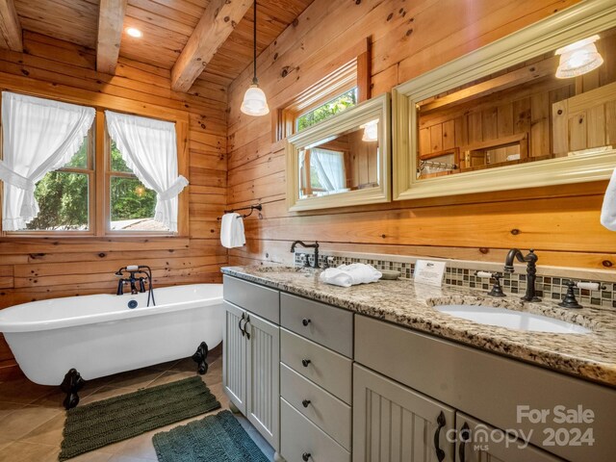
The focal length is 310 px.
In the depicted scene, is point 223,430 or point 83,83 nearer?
point 223,430

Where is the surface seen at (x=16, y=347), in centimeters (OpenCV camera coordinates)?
(-184, 74, 195)

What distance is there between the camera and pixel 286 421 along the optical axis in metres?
1.44

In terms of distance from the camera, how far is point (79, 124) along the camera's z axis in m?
2.82

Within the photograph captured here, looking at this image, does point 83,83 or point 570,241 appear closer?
point 570,241

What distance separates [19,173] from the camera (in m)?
2.54

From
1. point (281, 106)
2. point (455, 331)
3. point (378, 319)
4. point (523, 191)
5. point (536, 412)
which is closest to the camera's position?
point (536, 412)

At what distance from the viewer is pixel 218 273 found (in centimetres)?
358

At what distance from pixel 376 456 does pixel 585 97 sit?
53.8 inches

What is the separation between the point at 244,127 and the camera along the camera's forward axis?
324 cm

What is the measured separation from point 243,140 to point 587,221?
114 inches

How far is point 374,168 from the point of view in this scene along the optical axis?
5.66 ft

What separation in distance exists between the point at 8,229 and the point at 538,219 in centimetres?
354

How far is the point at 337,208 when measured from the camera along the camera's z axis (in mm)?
2037

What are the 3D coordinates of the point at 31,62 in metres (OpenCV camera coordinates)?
(-2.38, -1.45, 2.66)

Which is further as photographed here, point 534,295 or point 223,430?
point 223,430

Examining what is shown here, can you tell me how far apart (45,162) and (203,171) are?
4.46ft

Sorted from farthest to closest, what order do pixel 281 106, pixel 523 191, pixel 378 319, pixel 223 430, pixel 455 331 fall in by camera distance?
pixel 281 106, pixel 223 430, pixel 523 191, pixel 378 319, pixel 455 331

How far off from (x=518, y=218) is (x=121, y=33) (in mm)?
2946

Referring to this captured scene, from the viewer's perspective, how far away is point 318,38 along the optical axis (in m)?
2.23

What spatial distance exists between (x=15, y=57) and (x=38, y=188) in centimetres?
110

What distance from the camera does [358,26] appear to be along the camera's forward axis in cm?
190

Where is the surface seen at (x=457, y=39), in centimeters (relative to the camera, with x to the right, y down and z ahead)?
(68, -87, 140)
